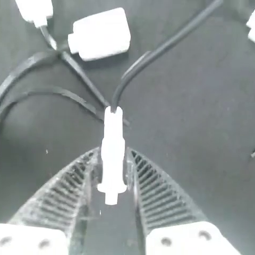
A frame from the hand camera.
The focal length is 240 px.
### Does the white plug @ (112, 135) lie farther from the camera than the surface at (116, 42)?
nope

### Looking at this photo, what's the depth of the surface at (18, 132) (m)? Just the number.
0.242

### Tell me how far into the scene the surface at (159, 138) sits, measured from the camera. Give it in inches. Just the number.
9.8

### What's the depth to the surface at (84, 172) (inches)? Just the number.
4.4

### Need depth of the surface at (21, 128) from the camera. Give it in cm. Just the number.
24.2

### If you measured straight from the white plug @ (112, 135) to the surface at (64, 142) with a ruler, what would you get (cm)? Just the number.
12.2

